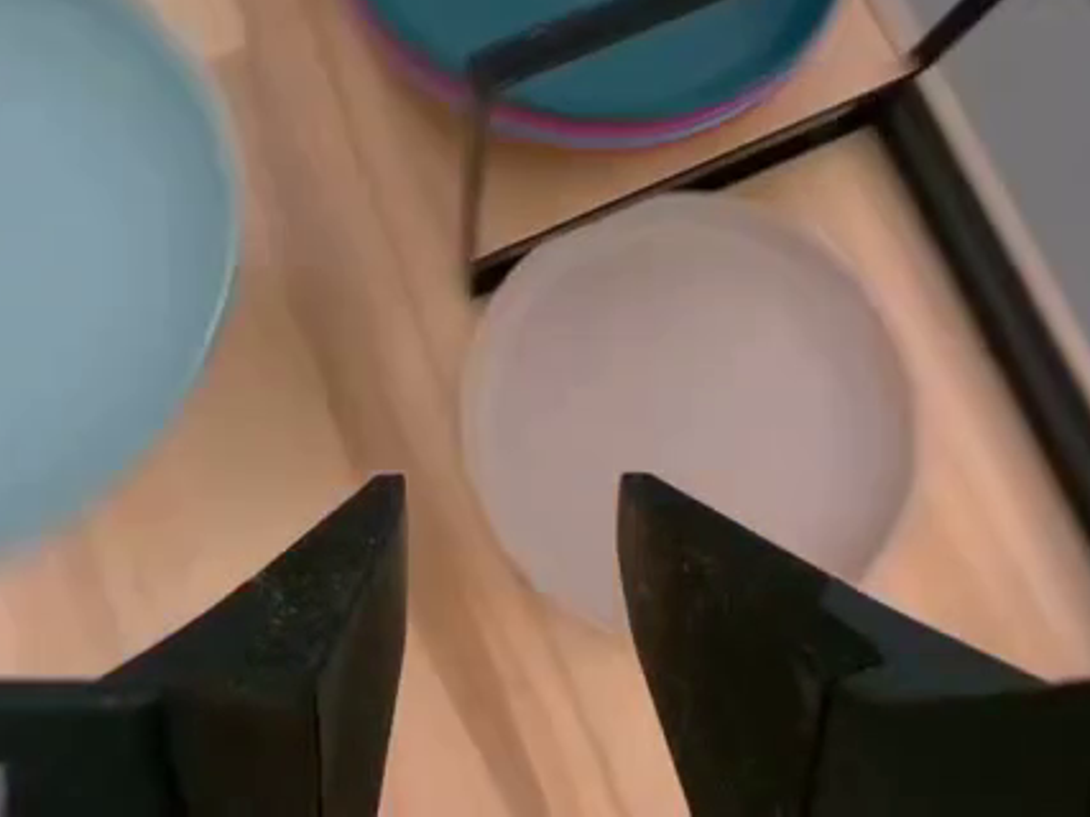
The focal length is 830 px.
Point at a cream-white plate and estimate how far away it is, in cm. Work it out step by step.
Location: (690, 397)
Opposite edges: (462, 448), (900, 359)
Size in the image = sqrt((900 - 462)**2 + (448 - 359)**2) = 447 px
Physical size ~ 19.1 cm
Depth = focal length * physical size / size in the image = 830 * 19.1 / 447 = 35.5 cm
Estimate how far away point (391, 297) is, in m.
0.363
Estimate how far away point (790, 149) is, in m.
0.352
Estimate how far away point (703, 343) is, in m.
0.355
